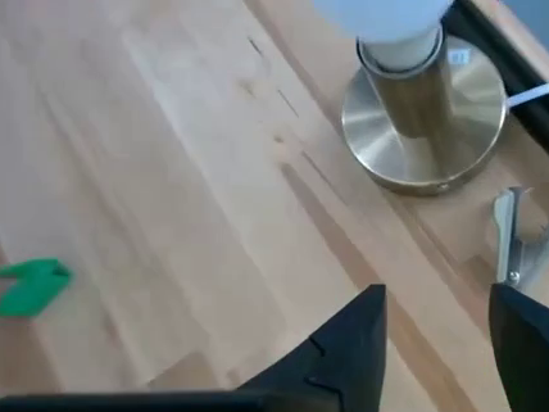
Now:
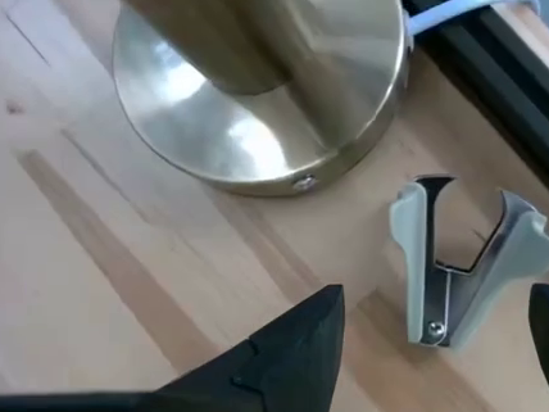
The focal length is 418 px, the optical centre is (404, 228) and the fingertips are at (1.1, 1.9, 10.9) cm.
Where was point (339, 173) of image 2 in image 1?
[459, 184]
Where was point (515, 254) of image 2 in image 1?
out of view
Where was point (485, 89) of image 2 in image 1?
out of view
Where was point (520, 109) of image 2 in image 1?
out of view
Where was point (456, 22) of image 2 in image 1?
[536, 101]
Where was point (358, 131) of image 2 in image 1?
[475, 161]
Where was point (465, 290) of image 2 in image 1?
[532, 254]
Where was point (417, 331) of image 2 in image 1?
[502, 276]
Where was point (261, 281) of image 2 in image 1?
[409, 245]
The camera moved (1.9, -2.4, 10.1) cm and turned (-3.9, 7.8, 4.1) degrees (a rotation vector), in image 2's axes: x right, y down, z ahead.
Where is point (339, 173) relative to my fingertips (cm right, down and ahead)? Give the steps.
In image 1: (459, 184)
Lens distortion: small
With the camera's turn undone = (459, 184) rotated by (3.9, -7.8, -4.1) degrees = (398, 154)
Disparity in x = 398 − 339 = 59 px
Pixels from centre = 398 − 404 = -6 px
Depth = (focal length × move right − pixels from centre × move ahead) ÷ disparity = (418 × 1.9 − (-6) × 10.1) ÷ 59 = (794.2 − (-60.6)) ÷ 59 = 854.8 ÷ 59 = 14.5 cm
Right of the camera = (x − centre x) × depth ÷ focal length = (339 − 404) × 14.5 ÷ 418 = -2.3 cm
Down from the camera = (y − centre y) × depth ÷ focal length = (173 − 228) × 14.5 ÷ 418 = -1.9 cm
Offset = (right, down, depth) − fingertips = (-2.3, -1.9, 14.5) − (1.1, 1.9, 10.9) = (-3.4, -3.8, 3.6) cm
Would the fingertips close on that exact spot? no
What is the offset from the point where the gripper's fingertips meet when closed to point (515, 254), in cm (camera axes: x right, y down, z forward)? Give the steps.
In image 1: out of view, so can't triangulate
Depth by eye ≈ 12.1 cm
Right of the camera = (x − centre x) × depth ÷ focal length = (515 − 404) × 12.1 ÷ 418 = 3.2 cm
Down from the camera = (y − centre y) × depth ÷ focal length = (254 − 228) × 12.1 ÷ 418 = 0.8 cm
Offset = (right, down, depth) − fingertips = (3.2, 0.8, 12.1) − (1.1, 1.9, 10.9) = (2.1, -1.1, 1.2) cm
Would the fingertips close on that exact spot? maybe
